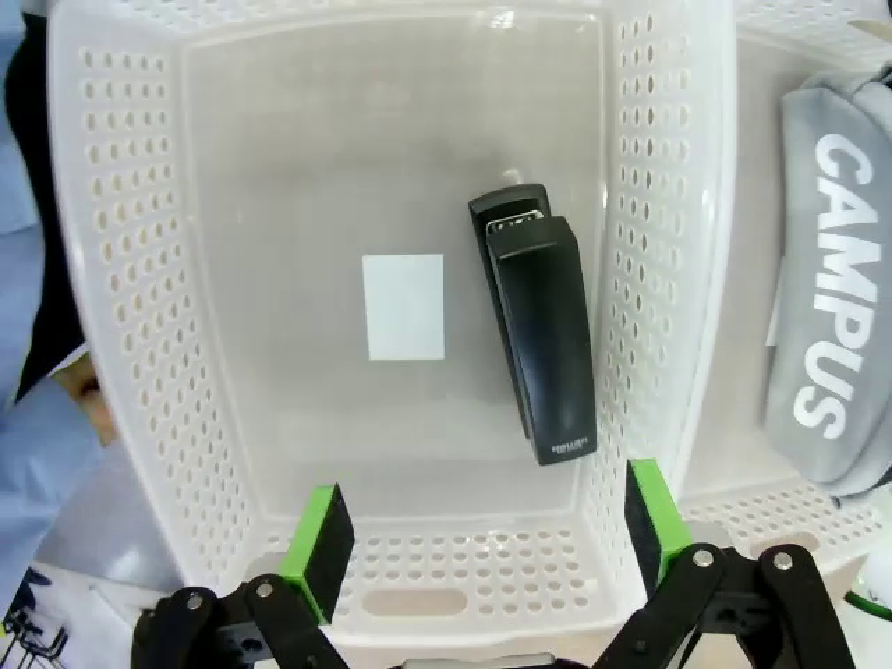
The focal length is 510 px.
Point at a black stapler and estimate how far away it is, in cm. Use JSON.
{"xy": [537, 342], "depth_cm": 18.1}
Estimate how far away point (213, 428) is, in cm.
22.7
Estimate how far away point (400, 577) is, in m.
0.246
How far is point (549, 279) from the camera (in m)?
0.167
